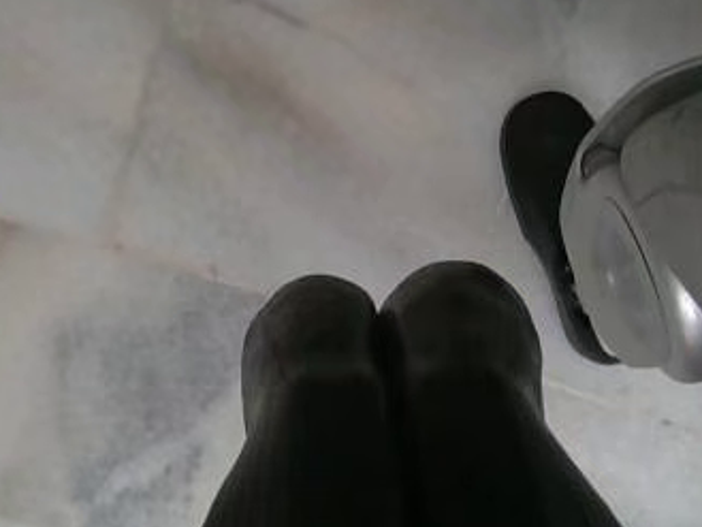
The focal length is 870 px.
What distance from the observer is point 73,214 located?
645 millimetres

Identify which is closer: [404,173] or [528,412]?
[528,412]

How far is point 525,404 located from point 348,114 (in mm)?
547

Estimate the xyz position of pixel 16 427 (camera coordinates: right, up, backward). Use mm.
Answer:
(-267, -131, -680)

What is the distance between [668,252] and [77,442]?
1.833 feet

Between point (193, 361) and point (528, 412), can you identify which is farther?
point (193, 361)

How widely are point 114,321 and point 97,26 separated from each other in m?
0.217

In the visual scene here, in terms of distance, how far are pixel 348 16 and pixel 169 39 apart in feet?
0.421

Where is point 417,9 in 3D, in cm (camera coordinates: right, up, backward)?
(4.4, 17.2, -59.6)

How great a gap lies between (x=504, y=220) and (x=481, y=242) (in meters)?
0.022

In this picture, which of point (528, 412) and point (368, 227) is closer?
point (528, 412)

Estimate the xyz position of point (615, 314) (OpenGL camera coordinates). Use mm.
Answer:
(108, -21, -362)

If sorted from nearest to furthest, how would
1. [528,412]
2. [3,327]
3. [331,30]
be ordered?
[528,412] < [331,30] < [3,327]

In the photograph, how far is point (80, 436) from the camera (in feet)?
2.214

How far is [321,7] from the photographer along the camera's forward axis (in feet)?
1.974

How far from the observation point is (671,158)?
0.711ft

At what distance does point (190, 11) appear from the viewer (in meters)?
0.611

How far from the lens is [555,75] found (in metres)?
0.591

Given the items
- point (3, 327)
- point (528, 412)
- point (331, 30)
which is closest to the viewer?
point (528, 412)

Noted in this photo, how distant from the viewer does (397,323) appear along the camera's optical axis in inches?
3.43

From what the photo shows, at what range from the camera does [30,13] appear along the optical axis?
0.624m

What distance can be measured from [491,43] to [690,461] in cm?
32.9

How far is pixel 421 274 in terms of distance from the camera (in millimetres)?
96
